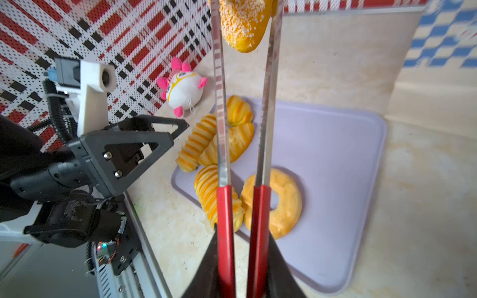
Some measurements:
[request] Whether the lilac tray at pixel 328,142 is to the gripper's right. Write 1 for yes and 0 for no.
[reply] 1
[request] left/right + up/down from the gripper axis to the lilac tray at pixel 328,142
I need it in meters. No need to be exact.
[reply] right: 0.16 meters, down: 0.04 meters
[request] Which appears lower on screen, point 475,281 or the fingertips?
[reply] point 475,281
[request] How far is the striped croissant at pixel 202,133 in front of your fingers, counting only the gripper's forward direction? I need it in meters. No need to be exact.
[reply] 0.30 meters
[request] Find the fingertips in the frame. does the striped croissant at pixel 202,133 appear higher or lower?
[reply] higher
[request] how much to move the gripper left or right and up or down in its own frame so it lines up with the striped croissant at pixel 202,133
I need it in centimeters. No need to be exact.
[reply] left: 9 centimeters, down: 7 centimeters
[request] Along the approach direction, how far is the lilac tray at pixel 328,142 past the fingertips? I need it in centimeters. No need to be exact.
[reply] 20 centimeters
